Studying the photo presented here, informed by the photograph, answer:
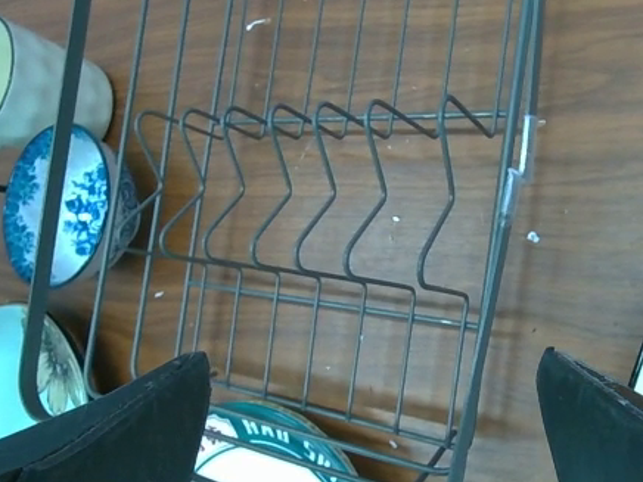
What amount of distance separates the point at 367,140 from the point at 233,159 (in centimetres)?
10.6

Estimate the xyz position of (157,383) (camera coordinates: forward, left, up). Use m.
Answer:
(0.116, 0.032, -0.028)

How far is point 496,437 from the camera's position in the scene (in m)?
0.292

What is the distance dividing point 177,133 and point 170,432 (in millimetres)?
366

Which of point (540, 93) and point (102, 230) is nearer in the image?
point (540, 93)

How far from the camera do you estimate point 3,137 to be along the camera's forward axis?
1.465 ft

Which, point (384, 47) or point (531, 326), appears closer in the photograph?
point (531, 326)

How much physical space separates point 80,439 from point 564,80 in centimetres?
29.3

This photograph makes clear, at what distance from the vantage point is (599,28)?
0.295 m

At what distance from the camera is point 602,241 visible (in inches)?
10.97

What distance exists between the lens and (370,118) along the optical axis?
359 mm

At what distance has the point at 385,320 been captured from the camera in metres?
0.338

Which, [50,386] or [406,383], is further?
[50,386]

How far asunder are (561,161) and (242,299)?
0.221m

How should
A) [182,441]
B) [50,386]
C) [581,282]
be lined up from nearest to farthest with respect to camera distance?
[182,441] < [581,282] < [50,386]

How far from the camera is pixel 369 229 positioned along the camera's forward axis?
352mm

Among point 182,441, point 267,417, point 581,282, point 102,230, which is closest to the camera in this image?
point 182,441

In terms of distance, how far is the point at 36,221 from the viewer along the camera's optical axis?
1.460 ft

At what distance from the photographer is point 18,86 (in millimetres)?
427

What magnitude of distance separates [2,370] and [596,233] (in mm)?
468

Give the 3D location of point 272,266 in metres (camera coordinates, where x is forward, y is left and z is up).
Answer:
(0.389, 0.032, -0.017)

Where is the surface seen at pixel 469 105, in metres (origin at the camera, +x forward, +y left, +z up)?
(0.329, -0.084, 0.077)

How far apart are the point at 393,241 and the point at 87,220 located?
224mm
